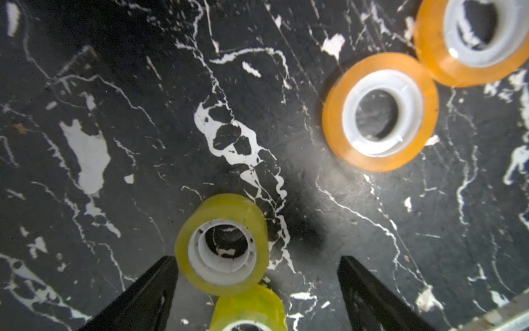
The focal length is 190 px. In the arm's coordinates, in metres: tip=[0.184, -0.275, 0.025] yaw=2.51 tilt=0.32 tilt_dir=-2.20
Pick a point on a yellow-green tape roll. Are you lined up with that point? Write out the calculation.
Yellow-green tape roll: pixel (223, 276)
Where the gripper would land: (259, 264)
Gap right in the image ≈ -0.020 m
Gap up in the image ≈ -0.012 m
Image right, in the arm's axes = (cos(yaw), sin(yaw)) = (cos(2.51), sin(2.51)) = (-0.807, 0.590)
Image up, in the arm's axes = (-sin(yaw), cos(yaw)) = (-0.590, -0.807)
Move = gap right × image right + gap up × image up = -0.020 × (-0.807, 0.590) + (-0.012) × (-0.590, -0.807) = (0.023, -0.002) m
New position = tip + move = (0.184, -0.275) + (0.023, -0.002) = (0.207, -0.277) m
Length of the move = √(0.023² + (-0.002)²) = 0.023 m
Lined up (within 0.02 m)? 0.023 ≥ 0.02, so no
